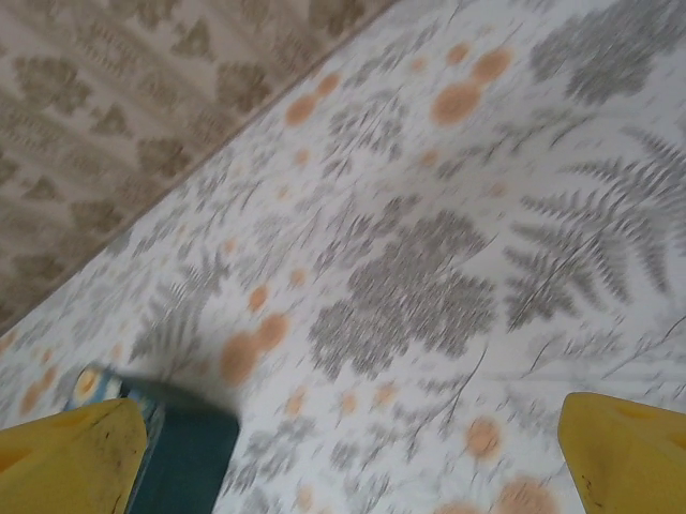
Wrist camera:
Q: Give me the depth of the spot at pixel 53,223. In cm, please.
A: 57.1 centimetres
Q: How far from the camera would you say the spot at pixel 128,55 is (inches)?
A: 17.2 inches
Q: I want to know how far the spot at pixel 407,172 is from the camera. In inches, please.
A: 13.4 inches
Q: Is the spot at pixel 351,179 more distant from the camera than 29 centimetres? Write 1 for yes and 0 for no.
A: 1
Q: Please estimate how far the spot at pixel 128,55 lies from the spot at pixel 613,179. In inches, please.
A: 18.3 inches
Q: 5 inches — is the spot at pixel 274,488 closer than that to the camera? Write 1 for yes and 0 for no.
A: 0
